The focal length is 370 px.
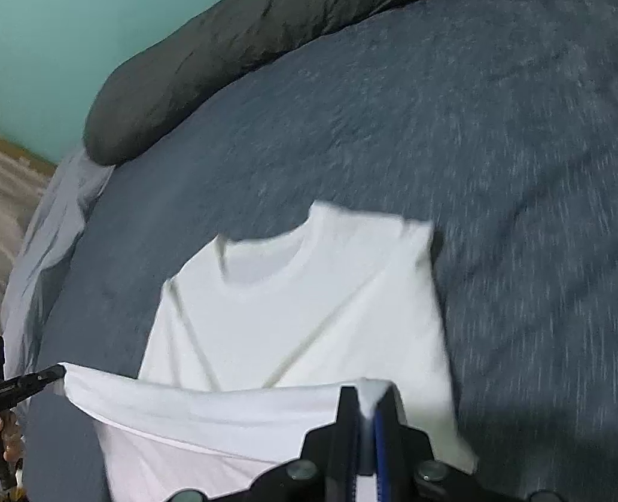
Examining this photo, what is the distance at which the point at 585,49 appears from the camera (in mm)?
317

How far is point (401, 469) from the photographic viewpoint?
73 mm

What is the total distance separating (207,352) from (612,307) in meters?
0.42

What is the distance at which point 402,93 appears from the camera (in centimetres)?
47.0

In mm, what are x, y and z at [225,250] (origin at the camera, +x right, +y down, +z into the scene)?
(-116, -3, 506)

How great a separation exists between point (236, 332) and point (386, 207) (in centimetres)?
21.6

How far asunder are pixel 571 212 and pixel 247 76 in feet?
2.61

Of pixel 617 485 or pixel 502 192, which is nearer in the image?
pixel 617 485

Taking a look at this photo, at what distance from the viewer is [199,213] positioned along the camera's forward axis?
0.62 meters

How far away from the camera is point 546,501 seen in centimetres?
5.1

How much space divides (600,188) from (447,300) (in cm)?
17.5

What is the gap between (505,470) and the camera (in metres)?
0.20

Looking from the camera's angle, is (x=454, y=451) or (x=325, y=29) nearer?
(x=454, y=451)

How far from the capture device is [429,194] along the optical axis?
356 millimetres

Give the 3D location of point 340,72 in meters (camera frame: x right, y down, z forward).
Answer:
(0.044, -0.320, 0.600)

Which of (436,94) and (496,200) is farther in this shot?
(436,94)

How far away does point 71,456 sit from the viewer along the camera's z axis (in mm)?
560

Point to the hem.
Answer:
[199,402]
